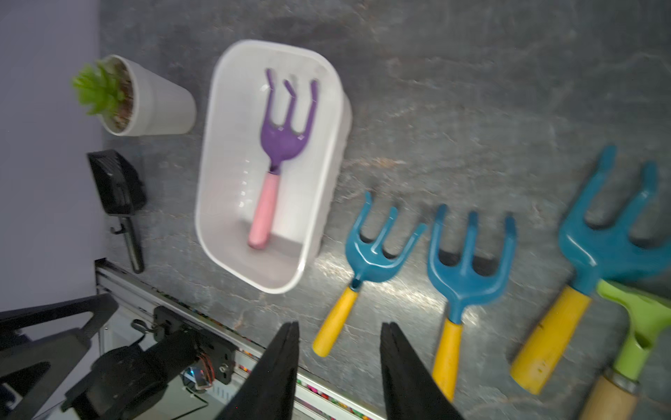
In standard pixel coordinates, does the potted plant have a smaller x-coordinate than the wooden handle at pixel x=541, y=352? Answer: Yes.
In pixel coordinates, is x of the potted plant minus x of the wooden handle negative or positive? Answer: Negative.
